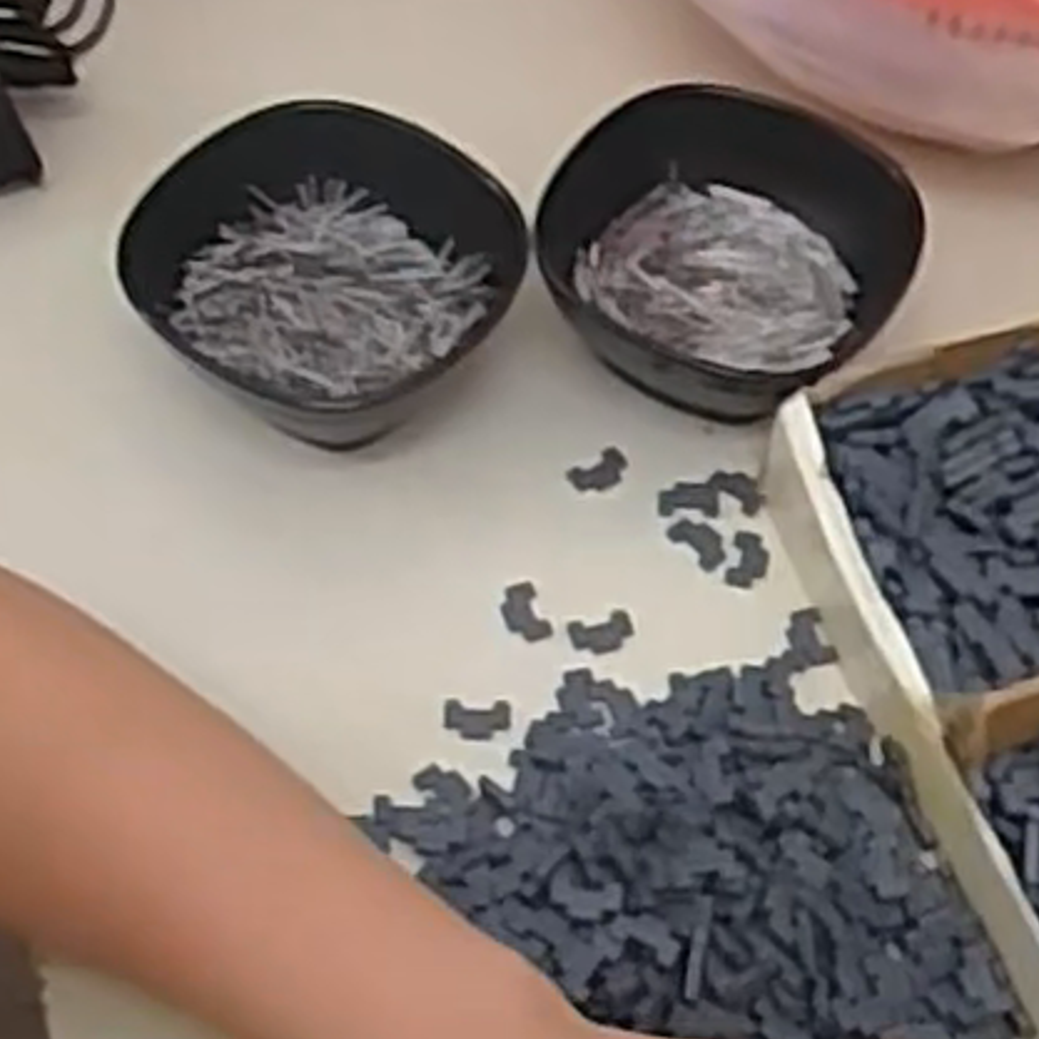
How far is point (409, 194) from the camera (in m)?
0.514
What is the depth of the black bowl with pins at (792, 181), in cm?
54.2
